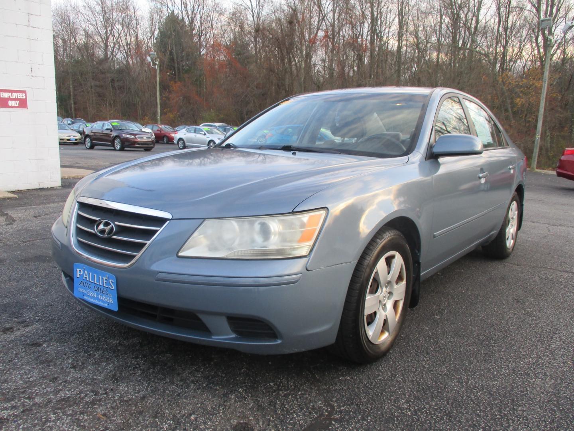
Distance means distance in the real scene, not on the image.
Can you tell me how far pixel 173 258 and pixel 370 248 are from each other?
931mm

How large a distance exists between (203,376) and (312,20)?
30875 millimetres

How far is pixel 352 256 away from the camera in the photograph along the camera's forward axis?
2047mm

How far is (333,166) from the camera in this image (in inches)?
97.6

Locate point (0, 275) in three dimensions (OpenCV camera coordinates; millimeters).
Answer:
(-2284, 475, 3561)

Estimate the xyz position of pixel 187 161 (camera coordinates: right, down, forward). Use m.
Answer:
(-0.63, -0.34, 2.80)

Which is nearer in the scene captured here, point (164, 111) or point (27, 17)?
point (27, 17)

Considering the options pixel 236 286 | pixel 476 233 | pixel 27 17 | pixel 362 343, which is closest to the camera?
pixel 236 286

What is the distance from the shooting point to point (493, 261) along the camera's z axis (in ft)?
14.7

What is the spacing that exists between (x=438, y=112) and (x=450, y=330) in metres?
1.51

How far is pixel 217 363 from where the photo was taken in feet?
7.58

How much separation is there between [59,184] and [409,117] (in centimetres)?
786

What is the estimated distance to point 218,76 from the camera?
40844 millimetres

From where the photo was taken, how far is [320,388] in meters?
2.11

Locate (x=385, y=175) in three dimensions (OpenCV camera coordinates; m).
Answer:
(0.54, -0.22, 2.43)

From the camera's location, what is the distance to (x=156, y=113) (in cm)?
4947

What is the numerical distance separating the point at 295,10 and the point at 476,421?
31.0 meters

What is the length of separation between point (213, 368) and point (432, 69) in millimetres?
24719

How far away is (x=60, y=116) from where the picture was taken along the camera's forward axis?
173 feet

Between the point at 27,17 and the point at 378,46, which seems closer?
the point at 27,17

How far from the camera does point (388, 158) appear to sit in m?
2.71

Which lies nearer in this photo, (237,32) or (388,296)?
(388,296)

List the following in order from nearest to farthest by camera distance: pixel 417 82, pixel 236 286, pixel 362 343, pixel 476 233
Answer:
pixel 236 286
pixel 362 343
pixel 476 233
pixel 417 82
